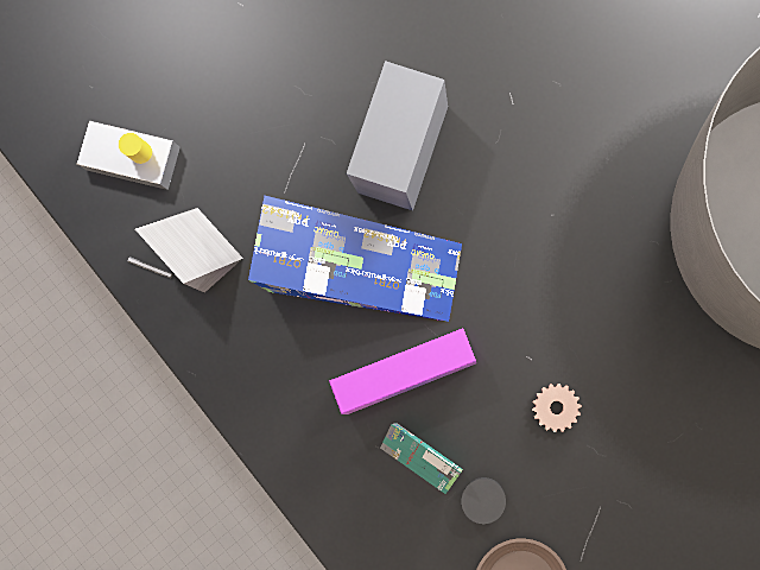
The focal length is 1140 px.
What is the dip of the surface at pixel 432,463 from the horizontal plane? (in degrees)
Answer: 66
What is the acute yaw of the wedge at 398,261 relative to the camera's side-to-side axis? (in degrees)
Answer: 10
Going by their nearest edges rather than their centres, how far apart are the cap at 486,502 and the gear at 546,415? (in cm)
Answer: 5.9
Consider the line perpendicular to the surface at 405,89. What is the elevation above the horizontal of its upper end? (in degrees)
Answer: 90
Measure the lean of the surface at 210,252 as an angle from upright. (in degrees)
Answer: 33
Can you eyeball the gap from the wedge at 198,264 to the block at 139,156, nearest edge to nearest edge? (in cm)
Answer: 2.9
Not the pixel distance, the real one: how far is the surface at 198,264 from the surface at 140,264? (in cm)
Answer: 7.0
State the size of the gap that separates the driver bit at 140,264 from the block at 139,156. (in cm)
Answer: 6.4
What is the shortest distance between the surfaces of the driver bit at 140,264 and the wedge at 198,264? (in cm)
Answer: 0.9
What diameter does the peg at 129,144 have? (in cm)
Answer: 1.9
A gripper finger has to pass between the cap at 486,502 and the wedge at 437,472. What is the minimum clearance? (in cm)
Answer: 1.1
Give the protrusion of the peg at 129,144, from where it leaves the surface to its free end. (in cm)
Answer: 2.9
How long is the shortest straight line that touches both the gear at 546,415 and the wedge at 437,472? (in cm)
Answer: 7.3
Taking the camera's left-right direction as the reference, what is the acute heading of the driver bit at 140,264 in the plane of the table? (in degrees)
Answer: 22
